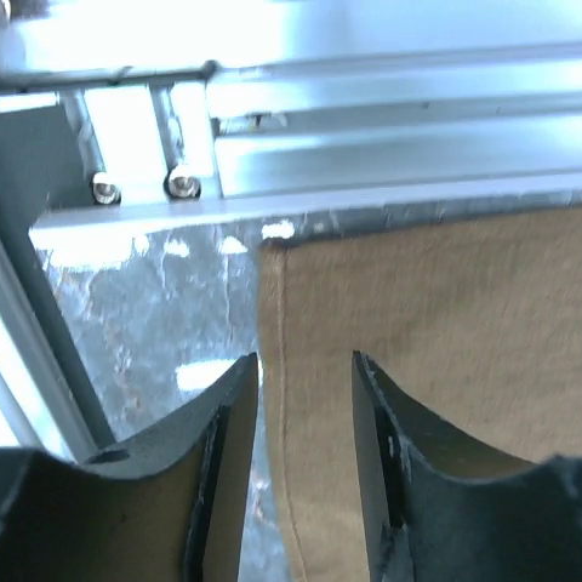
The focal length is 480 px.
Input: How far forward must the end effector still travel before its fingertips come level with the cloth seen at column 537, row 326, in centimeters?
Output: 3.5 cm more.
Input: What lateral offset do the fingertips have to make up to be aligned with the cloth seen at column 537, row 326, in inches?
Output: About 3.9 in right, I think.
